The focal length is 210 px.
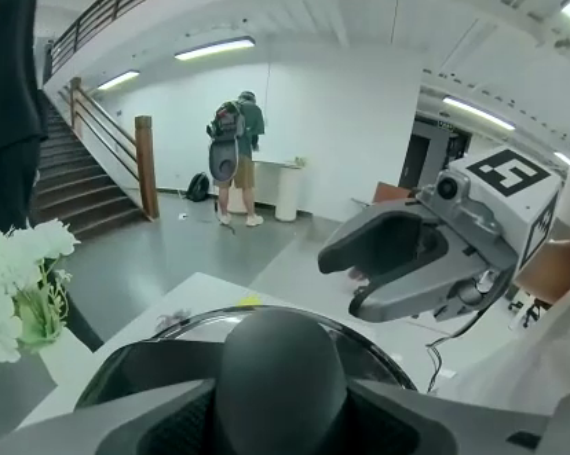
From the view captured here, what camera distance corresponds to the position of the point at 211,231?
91.28 inches

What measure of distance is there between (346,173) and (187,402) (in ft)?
10.042

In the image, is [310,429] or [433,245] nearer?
[310,429]

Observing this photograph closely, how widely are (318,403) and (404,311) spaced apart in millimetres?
81

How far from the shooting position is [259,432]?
58mm

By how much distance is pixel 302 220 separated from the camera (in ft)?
9.852

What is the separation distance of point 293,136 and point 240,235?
1652mm

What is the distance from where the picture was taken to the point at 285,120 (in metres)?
2.923

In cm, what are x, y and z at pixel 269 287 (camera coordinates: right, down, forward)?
(-14.4, 55.1, 183.9)

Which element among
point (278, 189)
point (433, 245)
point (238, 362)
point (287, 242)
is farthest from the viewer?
point (278, 189)

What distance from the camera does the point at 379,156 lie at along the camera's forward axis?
2.686 metres

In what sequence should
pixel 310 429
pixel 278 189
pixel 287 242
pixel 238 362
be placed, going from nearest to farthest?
1. pixel 310 429
2. pixel 238 362
3. pixel 287 242
4. pixel 278 189

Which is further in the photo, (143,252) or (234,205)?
(234,205)

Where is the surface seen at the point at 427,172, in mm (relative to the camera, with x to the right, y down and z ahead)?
(4162, -1795, 5645)

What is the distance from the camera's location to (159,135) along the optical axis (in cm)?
359.6

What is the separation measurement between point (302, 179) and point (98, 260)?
2.668 m

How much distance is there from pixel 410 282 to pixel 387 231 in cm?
6.4

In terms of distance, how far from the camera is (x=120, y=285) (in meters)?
1.285

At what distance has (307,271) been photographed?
85.60 inches

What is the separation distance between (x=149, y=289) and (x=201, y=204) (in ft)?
7.091

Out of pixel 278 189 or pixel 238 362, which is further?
pixel 278 189

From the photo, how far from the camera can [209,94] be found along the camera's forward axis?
10.242ft

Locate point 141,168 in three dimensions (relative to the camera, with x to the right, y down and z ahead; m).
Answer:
(-1.736, -0.804, 2.299)
